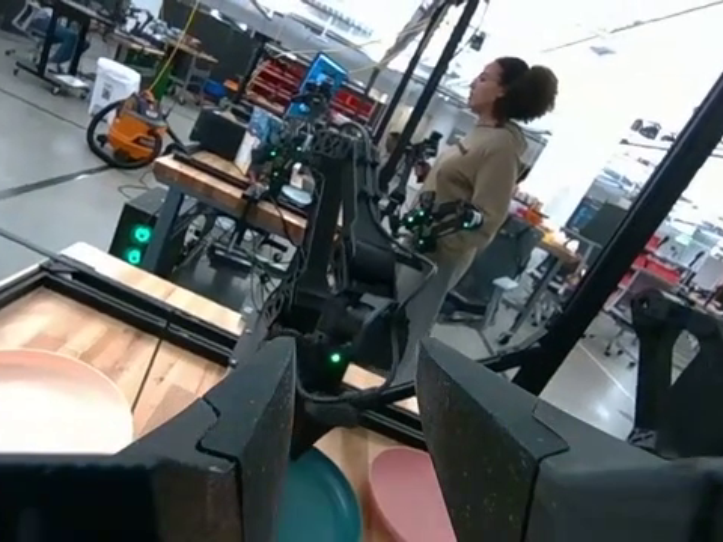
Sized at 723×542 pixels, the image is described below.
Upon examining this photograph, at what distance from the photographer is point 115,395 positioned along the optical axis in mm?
461

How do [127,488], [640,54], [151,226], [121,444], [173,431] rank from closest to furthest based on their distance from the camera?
1. [127,488]
2. [173,431]
3. [121,444]
4. [151,226]
5. [640,54]

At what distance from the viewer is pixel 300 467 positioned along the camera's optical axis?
606 mm

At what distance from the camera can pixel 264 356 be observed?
0.090m

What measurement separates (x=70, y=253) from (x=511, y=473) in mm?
898

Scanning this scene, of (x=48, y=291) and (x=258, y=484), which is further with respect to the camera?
(x=48, y=291)

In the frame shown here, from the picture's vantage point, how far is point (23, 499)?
32 mm

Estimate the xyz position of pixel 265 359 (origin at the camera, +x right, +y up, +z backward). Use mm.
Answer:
(-18, -16, -90)

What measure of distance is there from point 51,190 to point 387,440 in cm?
338.1

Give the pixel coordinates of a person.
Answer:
[481,151]

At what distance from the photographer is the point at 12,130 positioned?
12.657 ft

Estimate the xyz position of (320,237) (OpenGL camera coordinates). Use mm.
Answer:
(-61, 49, -702)

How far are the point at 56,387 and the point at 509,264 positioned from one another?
343.2cm

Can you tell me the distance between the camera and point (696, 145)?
0.669m

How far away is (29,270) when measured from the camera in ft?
2.254

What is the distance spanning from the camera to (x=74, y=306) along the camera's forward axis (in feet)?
2.281

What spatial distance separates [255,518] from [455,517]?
39 millimetres

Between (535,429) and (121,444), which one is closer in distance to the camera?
(535,429)
